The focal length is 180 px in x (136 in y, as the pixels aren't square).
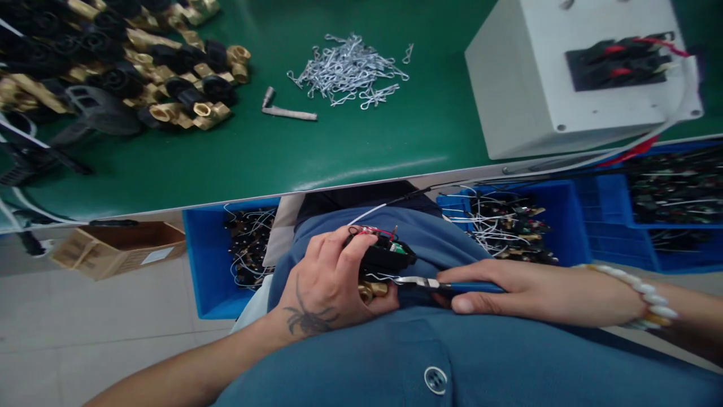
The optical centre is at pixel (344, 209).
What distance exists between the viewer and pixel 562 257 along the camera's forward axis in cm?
75.5

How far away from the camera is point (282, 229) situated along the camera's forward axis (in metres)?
0.48

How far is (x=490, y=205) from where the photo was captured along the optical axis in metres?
0.77

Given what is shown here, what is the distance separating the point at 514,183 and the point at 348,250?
32.27 inches

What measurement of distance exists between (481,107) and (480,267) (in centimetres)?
25.3

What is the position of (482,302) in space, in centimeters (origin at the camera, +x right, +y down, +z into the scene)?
(10.2, 9.1, 13.2)

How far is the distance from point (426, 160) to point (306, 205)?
0.27 meters

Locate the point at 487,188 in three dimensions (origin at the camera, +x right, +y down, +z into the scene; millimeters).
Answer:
(558, -116, 695)

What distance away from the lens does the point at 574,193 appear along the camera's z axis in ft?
2.30

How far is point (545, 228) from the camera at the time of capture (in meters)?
0.67

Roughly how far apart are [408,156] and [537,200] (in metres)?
0.87

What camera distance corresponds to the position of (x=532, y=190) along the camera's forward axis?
0.74 m

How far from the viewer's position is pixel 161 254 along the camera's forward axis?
2.669ft

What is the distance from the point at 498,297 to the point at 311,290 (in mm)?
143

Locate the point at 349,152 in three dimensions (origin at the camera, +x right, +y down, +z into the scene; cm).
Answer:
(0.7, -10.1, 23.3)

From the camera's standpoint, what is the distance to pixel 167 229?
1073 millimetres

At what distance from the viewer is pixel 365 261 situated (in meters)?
0.16
